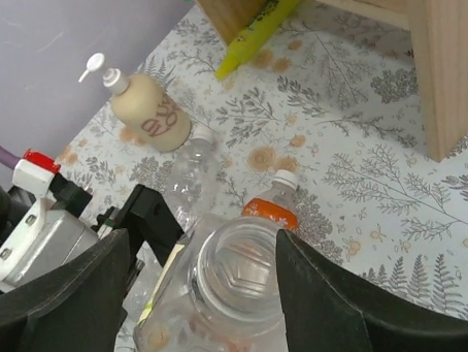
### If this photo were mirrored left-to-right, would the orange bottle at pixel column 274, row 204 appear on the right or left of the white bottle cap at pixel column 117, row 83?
left

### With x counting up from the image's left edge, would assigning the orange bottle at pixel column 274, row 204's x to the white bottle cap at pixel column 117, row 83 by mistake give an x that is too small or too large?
too large

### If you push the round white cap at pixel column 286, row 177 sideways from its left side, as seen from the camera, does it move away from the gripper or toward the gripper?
away from the gripper

